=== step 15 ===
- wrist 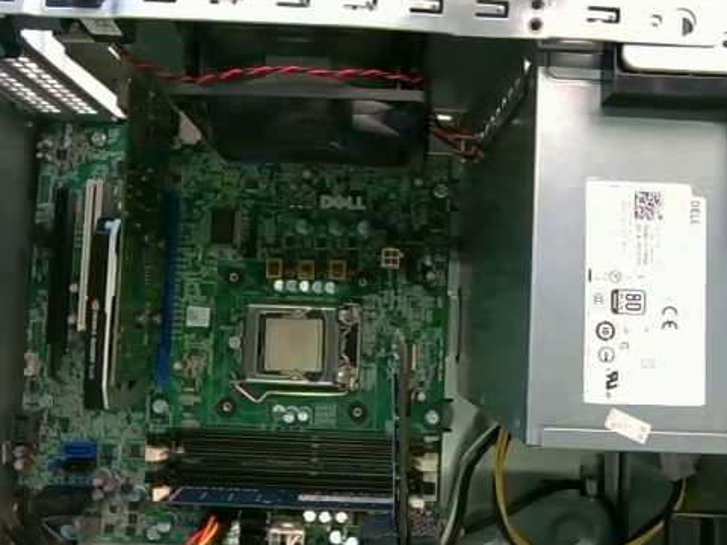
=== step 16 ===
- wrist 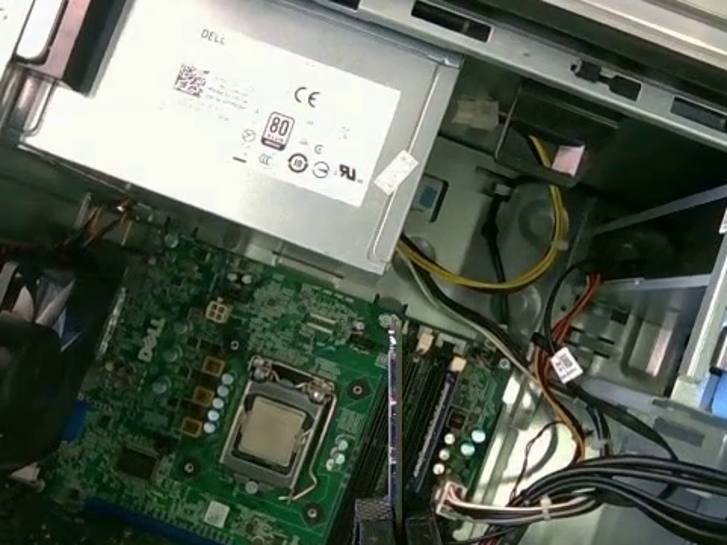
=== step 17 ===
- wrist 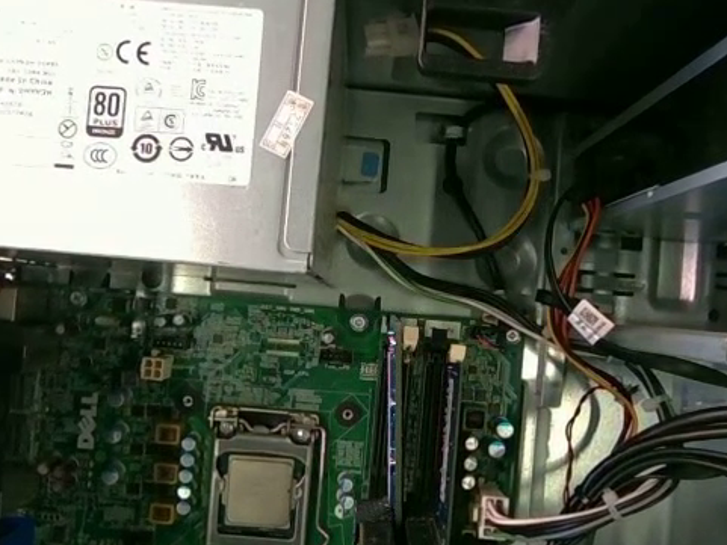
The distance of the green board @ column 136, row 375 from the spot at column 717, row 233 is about 265 millimeters.
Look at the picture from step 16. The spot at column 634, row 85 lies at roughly 198 millimeters from the camera.
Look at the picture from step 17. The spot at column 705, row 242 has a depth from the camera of 287 millimeters.
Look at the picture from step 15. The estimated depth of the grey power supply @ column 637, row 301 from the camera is 208 millimeters.
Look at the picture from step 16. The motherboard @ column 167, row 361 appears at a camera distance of 334 millimeters.
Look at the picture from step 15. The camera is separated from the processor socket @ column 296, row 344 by 340 millimeters.
